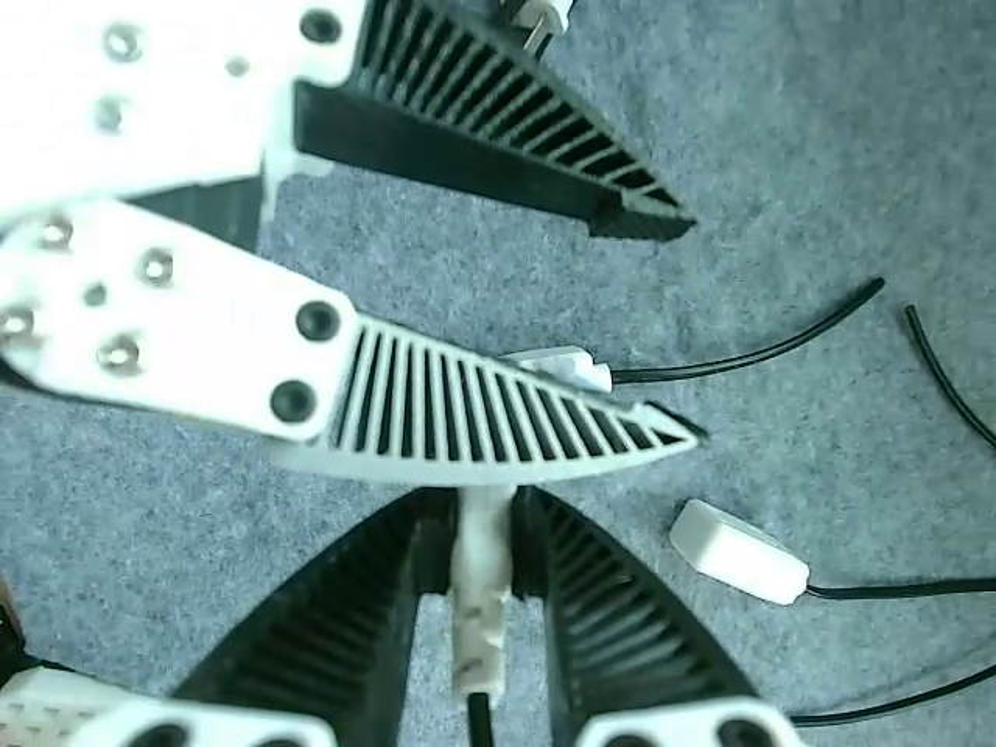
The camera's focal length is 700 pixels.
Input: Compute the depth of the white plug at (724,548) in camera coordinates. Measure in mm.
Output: 263 mm
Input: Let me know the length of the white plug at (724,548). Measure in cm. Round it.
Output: 6 cm
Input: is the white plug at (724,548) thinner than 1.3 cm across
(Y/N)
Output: N
